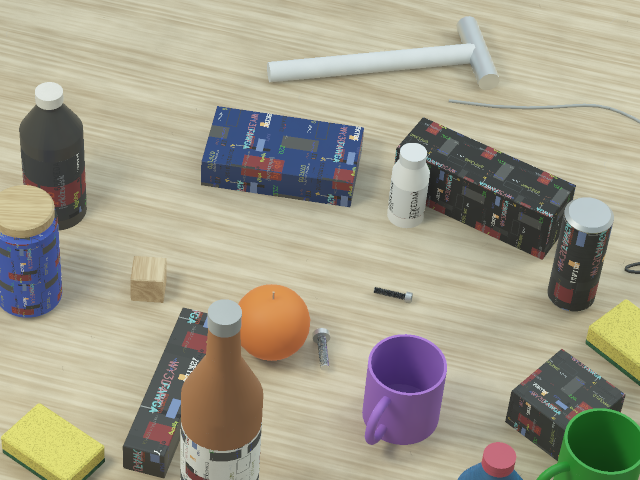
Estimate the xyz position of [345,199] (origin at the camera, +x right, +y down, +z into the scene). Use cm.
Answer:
(2.9, -4.6, 218.5)

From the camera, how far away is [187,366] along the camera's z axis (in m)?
1.969

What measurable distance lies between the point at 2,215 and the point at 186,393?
1.121 ft

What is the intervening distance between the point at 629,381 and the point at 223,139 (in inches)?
21.38

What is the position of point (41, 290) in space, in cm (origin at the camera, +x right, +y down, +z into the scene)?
(-29.5, 5.4, 202.0)

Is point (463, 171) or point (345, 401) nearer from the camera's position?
point (345, 401)

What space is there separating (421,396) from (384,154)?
43.6cm

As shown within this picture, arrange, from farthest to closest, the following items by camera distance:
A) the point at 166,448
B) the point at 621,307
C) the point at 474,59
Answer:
1. the point at 474,59
2. the point at 621,307
3. the point at 166,448

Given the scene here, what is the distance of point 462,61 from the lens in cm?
236.3

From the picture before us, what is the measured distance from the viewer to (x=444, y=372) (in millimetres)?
1927

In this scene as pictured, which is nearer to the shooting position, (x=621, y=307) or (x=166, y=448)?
(x=166, y=448)

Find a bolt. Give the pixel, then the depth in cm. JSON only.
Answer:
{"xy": [322, 341], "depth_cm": 203.4}

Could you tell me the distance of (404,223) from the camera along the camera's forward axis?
217.1cm

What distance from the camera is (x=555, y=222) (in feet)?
6.992

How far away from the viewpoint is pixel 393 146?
89.33 inches

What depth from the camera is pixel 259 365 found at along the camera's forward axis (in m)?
2.025

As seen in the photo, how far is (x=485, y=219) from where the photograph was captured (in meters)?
2.162

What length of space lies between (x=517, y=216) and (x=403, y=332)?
0.631 feet
